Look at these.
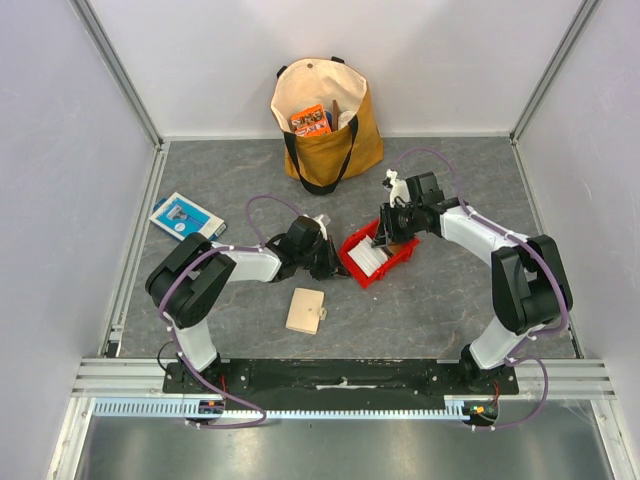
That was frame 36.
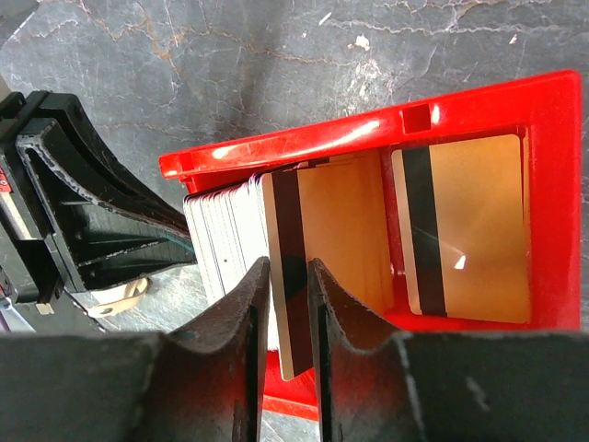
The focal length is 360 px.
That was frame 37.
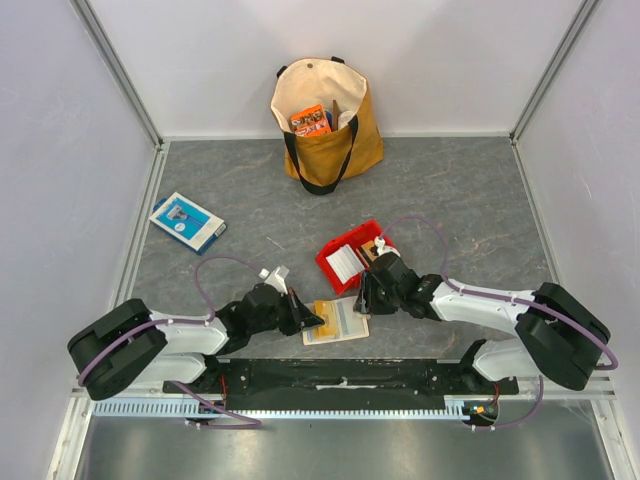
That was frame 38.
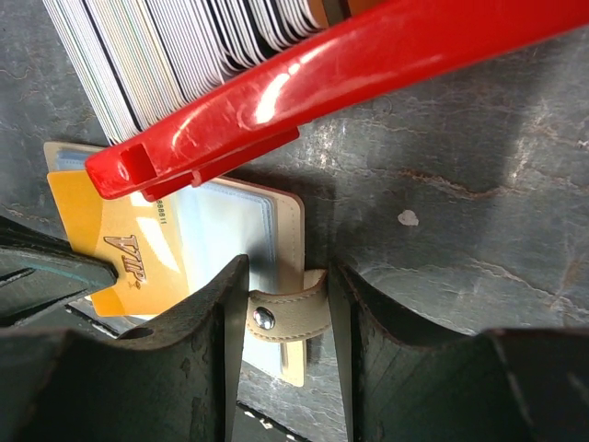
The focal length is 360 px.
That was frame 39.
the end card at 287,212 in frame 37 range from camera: 135 mm
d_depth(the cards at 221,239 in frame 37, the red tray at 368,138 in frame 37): 71 mm
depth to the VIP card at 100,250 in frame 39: 182 mm
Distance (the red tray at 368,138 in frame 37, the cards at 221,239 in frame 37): 98 mm
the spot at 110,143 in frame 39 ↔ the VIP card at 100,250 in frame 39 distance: 98 mm
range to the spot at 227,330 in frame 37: 77 mm
